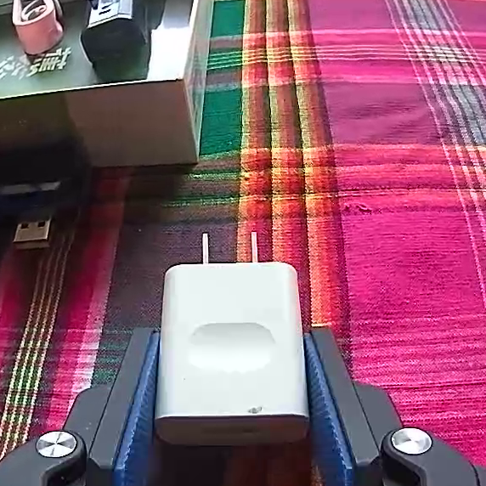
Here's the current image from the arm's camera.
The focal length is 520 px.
What does the white charger measure across? I need it in cm. Leave out the unit.
Answer: 3.1
Estimate the distance that separates the plaid cloth at pixel x=484, y=151 and the white charger at pixel x=231, y=352. I need it in cm. Leave out the unit.
Answer: 11.7
Which of the white charger and the plaid cloth is the camera farther from?
Answer: plaid cloth
